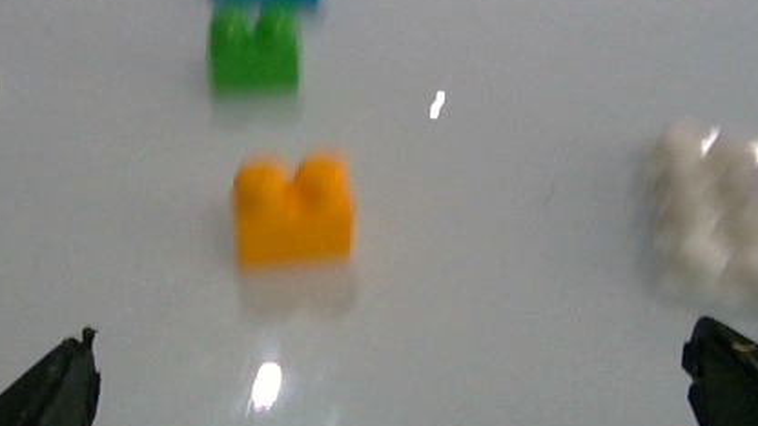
the orange-yellow two-stud plastic block at (292,221) distance from fingertips (cm): 27.5
